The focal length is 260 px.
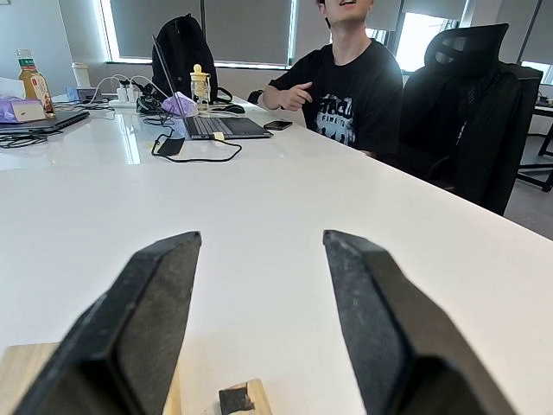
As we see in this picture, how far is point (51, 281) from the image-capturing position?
0.211 m

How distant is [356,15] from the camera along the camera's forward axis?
31.59 inches

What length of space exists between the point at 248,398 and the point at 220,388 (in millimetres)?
29

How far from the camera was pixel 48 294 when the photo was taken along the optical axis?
199 millimetres

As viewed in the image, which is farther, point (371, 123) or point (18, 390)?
point (371, 123)

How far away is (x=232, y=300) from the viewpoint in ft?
0.645

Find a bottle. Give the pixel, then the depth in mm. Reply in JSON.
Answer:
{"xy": [34, 81], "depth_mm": 725}

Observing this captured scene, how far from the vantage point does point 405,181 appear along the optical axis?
1.457 feet

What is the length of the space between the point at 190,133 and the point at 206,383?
0.646m

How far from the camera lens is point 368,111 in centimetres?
83.3

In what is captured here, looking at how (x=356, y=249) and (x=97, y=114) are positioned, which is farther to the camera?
(x=97, y=114)

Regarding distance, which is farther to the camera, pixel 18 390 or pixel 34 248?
pixel 34 248

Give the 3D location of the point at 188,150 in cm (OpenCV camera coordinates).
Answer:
(-17.4, -15.1, 55.1)

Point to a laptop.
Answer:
(221, 127)

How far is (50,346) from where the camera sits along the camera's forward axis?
144 millimetres

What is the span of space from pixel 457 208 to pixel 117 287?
40.7 centimetres

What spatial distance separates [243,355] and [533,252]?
31.0 cm

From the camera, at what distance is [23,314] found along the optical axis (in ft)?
0.595

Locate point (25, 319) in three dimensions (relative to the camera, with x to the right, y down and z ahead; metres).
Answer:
(-0.169, 0.066, 0.178)

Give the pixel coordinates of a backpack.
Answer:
(182,48)
